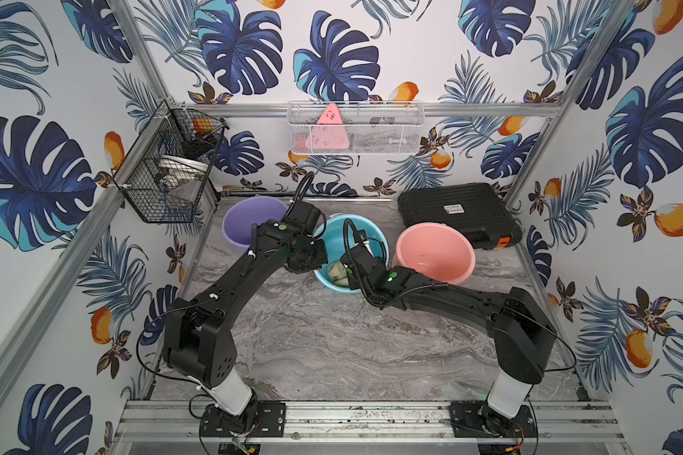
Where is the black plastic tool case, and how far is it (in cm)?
(480, 210), 111.5 cm
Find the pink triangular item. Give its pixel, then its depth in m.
(329, 134), 0.890 m
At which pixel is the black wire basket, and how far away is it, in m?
(165, 177), 0.850 m
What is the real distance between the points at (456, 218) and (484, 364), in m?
0.488
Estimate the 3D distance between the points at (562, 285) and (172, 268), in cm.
123.8
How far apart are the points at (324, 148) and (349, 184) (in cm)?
32.4
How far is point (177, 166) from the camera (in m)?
0.805
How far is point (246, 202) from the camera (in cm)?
98.9
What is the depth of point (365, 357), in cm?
85.9
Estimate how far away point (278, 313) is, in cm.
93.9
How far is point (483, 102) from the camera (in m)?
0.954
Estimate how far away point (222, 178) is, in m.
1.236
